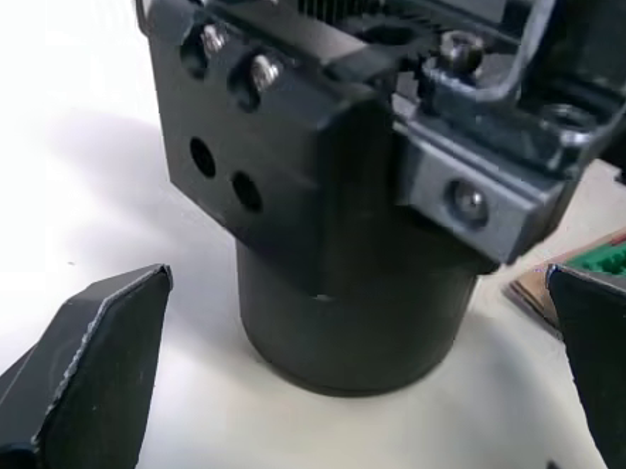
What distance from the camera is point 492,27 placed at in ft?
0.26

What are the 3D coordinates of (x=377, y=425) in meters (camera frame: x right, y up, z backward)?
(0.012, -0.035, -0.100)

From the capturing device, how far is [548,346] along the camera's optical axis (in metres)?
0.11

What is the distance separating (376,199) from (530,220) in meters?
0.02

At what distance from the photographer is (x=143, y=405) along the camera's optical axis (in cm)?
8.3

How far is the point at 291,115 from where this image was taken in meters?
0.06

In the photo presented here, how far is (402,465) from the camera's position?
95mm

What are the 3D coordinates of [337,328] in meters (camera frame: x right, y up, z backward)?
(0.004, -0.015, -0.091)

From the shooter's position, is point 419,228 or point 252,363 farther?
point 252,363

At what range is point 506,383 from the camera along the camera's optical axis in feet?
0.35

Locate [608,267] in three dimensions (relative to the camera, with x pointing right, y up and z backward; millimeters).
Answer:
(60, -7, -111)

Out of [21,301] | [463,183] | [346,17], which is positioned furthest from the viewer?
[21,301]

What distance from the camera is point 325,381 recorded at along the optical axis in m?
0.10

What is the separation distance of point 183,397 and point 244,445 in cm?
1.5

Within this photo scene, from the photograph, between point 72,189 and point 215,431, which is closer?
point 215,431

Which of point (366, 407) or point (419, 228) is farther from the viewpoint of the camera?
point (366, 407)

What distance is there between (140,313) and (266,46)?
0.04m

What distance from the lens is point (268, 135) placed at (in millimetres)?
65

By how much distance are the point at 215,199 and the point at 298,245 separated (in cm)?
1.8

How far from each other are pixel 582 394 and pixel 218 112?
0.07 m

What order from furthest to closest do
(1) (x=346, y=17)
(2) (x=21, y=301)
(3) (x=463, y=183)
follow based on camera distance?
1. (2) (x=21, y=301)
2. (1) (x=346, y=17)
3. (3) (x=463, y=183)

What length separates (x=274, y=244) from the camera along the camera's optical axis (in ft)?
0.25
